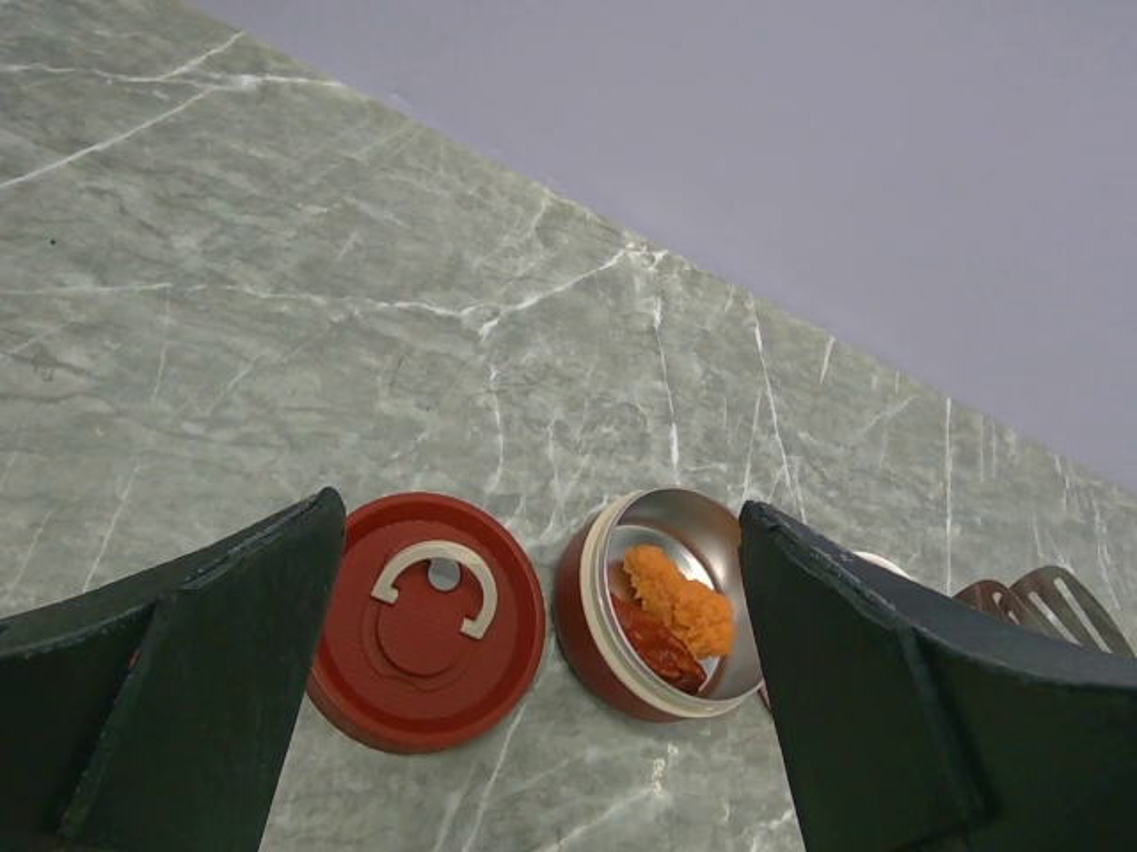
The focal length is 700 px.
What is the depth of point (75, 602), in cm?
8.9
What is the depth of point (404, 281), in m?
0.42
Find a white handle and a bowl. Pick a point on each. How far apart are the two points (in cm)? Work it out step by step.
White handle: pixel (452, 551), depth ≈ 32.5 cm
Bowl: pixel (681, 522), depth ≈ 38.6 cm
Offset in the image plane ≈ 11.7 cm
Depth offset = 38.6 - 32.5 = 6.1 cm
Distance = √(offset in the image plane² + depth offset²) = √(11.7² + 6.1²) = 13.2 cm
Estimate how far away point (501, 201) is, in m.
0.49
